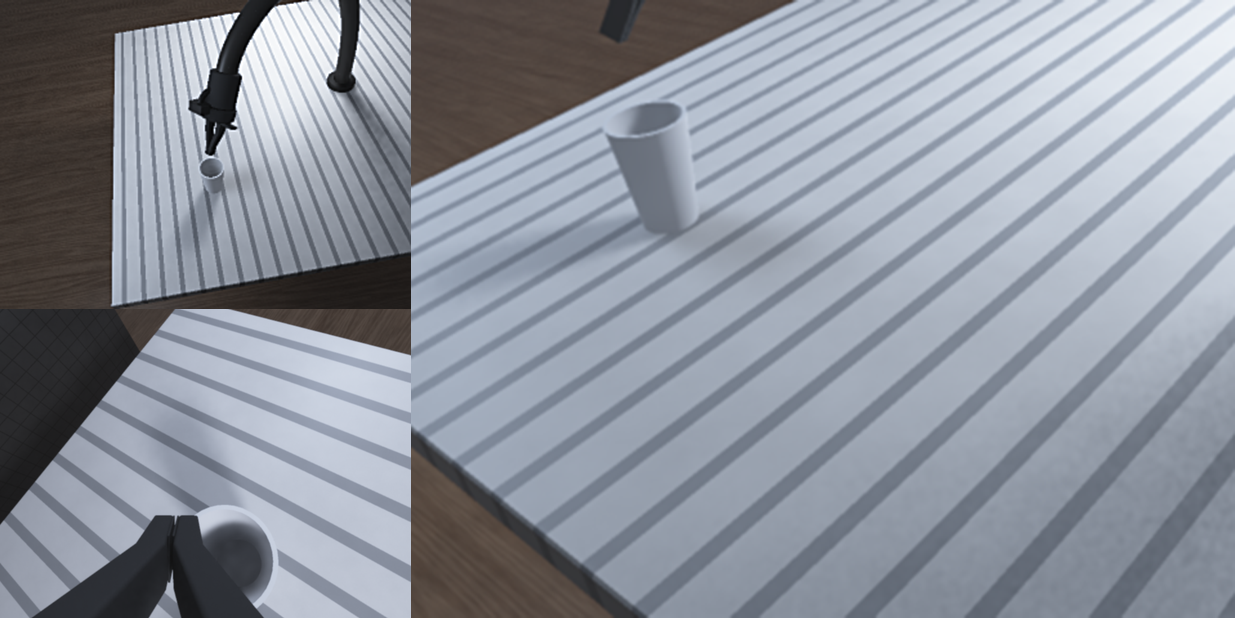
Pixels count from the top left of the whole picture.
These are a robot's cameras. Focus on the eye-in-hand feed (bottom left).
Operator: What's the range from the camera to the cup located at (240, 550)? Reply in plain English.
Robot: 0.250 meters from the camera.
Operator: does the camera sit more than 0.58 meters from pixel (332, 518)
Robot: No
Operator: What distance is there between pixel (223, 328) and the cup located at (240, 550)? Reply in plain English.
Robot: 0.294 meters
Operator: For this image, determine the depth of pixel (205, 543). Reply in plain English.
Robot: Roughly 0.215 meters from the viewpoint.
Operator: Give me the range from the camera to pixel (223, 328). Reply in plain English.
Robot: Around 0.367 meters.
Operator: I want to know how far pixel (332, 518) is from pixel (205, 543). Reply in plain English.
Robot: Somewhere around 0.122 meters.
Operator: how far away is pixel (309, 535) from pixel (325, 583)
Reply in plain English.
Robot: approx 0.040 meters
